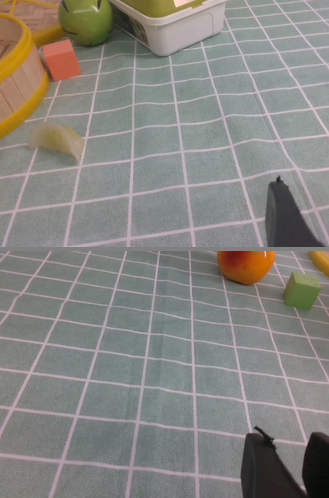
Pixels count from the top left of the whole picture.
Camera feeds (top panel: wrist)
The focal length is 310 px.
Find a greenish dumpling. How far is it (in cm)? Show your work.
Position in the image: (58, 139)
Endpoints: (32, 131), (84, 146)
Apparent size = √((84 − 32)² + (146 − 131)²) = 54 px
Real size ≈ 5.5 cm
Depth = focal length × real size ÷ apparent size = 310 × 5.5 ÷ 54 = 31.6 cm
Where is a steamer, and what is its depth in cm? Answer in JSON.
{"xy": [2, 93], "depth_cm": 32.1}
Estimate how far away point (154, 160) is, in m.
0.296
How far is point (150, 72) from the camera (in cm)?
40.9
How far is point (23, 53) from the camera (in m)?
0.343
